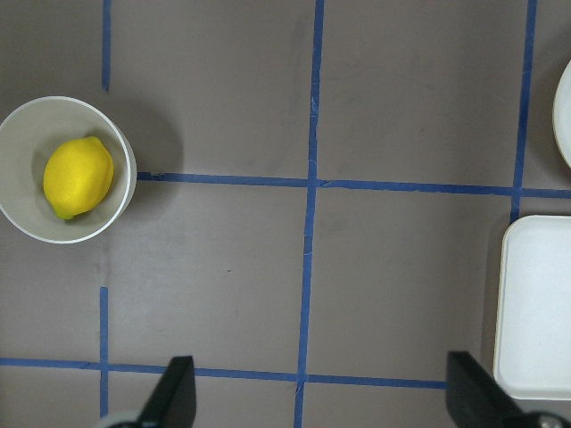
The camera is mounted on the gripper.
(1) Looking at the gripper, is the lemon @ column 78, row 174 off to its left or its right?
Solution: Left
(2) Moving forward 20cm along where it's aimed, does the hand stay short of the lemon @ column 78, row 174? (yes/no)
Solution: Yes
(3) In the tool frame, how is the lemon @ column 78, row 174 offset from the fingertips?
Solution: 23.2cm to the left, then 6.8cm up, then 28.3cm forward
